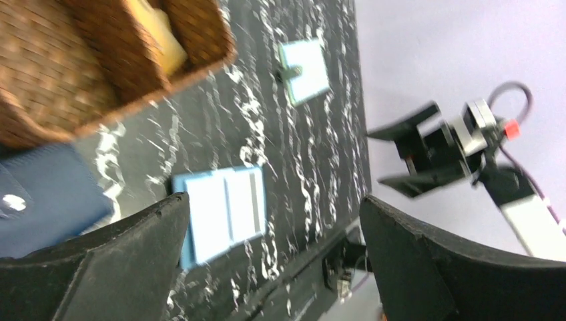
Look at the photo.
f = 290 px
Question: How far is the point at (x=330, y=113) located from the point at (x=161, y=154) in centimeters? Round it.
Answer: distance from the point at (x=330, y=113) to the point at (x=161, y=154) is roughly 43 centimeters

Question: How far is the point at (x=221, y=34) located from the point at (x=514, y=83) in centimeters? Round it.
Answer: distance from the point at (x=221, y=34) to the point at (x=514, y=83) is roughly 71 centimeters

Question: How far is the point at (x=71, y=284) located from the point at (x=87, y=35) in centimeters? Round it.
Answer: distance from the point at (x=71, y=284) to the point at (x=87, y=35) is roughly 26 centimeters

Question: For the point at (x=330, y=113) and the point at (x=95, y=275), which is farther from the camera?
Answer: In terms of distance to the camera, between the point at (x=330, y=113) and the point at (x=95, y=275) the larger belongs to the point at (x=330, y=113).

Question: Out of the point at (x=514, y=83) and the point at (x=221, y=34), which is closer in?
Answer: The nearer to the camera, of the point at (x=514, y=83) and the point at (x=221, y=34), is the point at (x=221, y=34).

